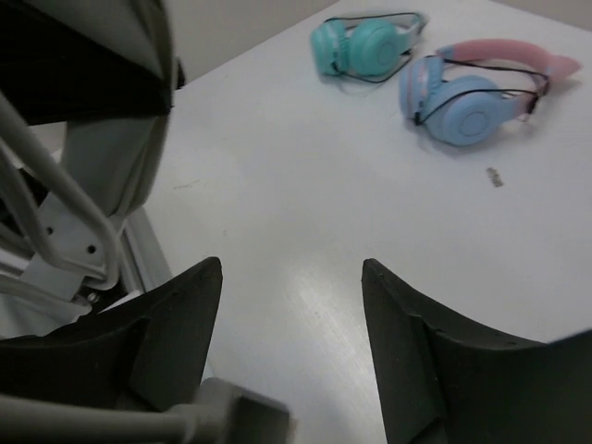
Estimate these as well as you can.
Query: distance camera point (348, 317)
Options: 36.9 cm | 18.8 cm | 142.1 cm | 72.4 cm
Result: 36.9 cm
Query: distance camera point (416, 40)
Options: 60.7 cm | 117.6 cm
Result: 60.7 cm
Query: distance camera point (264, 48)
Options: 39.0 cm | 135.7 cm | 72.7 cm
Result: 72.7 cm
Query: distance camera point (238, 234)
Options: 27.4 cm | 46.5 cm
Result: 46.5 cm
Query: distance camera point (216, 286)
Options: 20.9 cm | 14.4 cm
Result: 14.4 cm
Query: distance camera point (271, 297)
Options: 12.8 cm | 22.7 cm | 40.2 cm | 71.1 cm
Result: 40.2 cm
